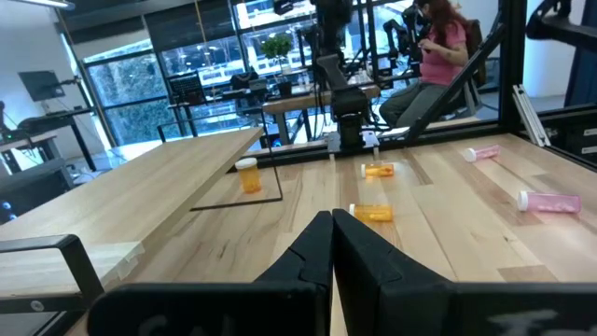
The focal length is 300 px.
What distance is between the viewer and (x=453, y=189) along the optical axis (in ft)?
1.646

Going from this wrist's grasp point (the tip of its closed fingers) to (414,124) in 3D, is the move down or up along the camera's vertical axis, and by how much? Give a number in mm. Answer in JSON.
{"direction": "up", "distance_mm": 132}

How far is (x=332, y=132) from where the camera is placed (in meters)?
0.824

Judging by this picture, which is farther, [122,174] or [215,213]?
[215,213]

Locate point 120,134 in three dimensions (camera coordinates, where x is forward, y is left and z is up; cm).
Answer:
(456.7, 275.6, 55.2)

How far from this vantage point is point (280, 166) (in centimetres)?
78.1

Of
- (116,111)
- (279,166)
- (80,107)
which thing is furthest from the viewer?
(116,111)

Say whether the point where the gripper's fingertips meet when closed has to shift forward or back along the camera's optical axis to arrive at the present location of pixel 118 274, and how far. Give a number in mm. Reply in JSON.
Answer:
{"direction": "forward", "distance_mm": 72}

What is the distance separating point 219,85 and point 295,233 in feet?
13.980

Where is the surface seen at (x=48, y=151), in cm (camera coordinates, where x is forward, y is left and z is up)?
(340.9, 288.6, 22.2)

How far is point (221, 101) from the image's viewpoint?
14.342 ft

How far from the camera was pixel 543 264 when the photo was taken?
1.037ft

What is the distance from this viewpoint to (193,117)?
14.435ft

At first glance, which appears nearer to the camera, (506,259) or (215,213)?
(506,259)

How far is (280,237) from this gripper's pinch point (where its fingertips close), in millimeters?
363

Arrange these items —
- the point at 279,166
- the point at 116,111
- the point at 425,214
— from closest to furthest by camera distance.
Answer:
the point at 425,214, the point at 279,166, the point at 116,111

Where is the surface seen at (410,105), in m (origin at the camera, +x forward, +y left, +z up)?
(2.168, -0.786, 0.475)

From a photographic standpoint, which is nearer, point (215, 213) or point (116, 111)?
point (215, 213)

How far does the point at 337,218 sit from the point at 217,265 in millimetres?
368

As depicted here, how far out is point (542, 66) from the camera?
10.914ft

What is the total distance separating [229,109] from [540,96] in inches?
154.67

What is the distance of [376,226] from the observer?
0.444 metres

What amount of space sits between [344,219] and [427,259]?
30.8 centimetres

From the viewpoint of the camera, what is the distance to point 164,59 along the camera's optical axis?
14.058 ft

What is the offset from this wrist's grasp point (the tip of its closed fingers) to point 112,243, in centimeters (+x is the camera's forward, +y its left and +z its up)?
(10.6, 14.6, -3.3)

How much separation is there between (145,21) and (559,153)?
4984mm

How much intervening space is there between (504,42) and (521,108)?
147mm
